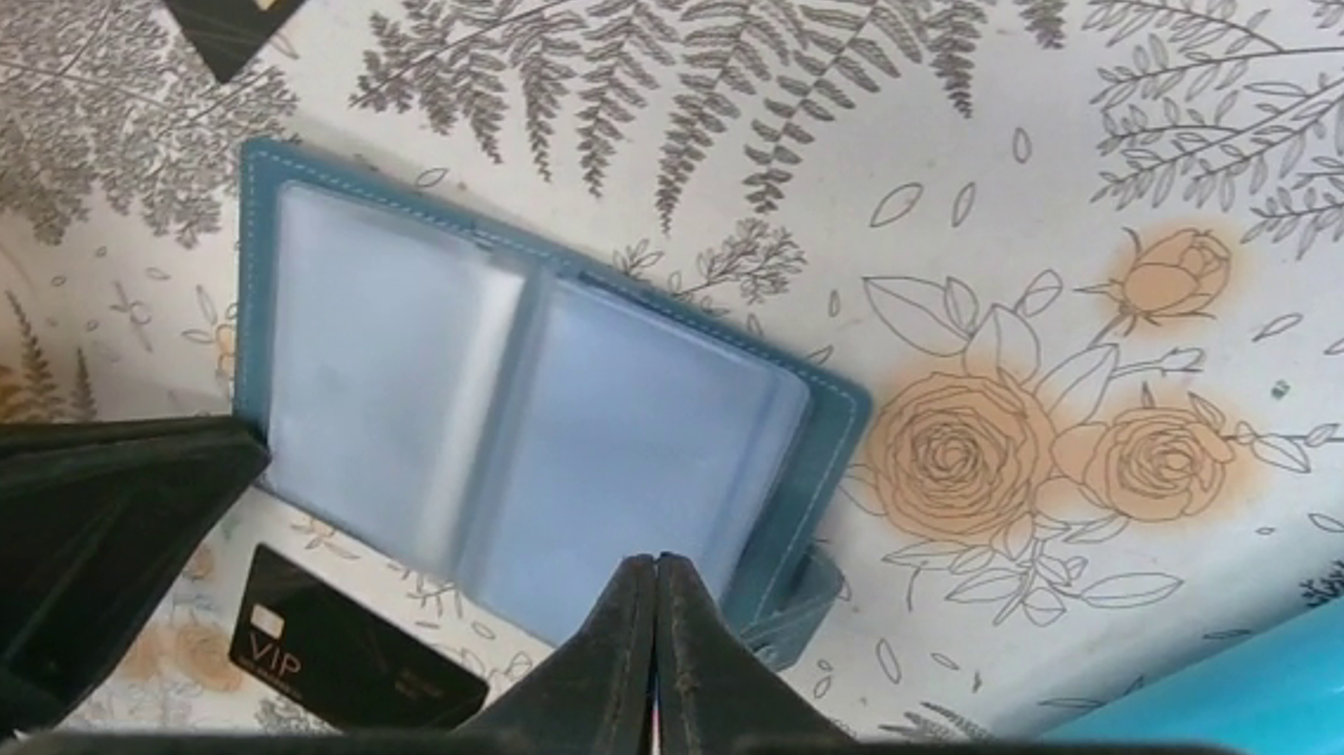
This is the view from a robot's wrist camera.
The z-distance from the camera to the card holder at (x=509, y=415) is 23.3 centimetres.
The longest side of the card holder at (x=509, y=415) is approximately 17.2 centimetres.
